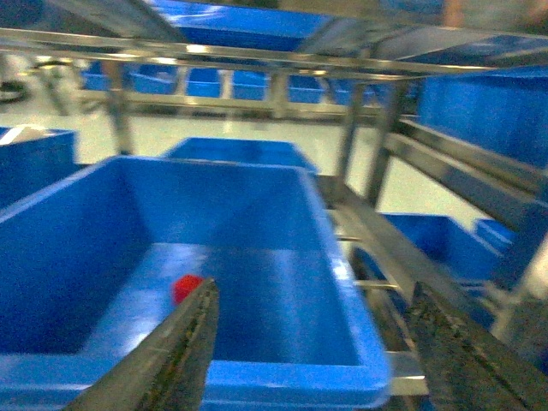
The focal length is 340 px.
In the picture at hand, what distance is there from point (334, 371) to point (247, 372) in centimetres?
4.9

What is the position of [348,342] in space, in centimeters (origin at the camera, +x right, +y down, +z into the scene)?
(4.5, 8.8, 23.1)

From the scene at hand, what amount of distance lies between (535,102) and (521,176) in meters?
0.196

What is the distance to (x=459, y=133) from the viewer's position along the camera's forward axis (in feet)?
2.834

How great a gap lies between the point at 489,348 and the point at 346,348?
0.566 ft

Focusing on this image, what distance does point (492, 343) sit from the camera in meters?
0.077

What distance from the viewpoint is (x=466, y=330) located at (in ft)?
0.261

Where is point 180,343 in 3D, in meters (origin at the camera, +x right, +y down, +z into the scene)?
(-0.022, 0.028, 0.074)

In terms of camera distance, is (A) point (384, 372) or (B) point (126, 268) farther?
(B) point (126, 268)

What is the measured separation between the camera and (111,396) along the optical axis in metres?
0.062

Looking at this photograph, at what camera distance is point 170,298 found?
51.9 centimetres

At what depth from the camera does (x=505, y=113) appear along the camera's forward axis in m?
0.717

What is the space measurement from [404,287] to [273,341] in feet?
0.971

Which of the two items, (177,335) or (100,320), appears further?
(100,320)

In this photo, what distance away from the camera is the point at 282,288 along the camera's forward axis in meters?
0.557

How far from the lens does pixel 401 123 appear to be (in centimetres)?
94.2

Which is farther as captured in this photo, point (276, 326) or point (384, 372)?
point (276, 326)

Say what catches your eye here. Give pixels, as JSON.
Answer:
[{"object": "block", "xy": [187, 288]}]
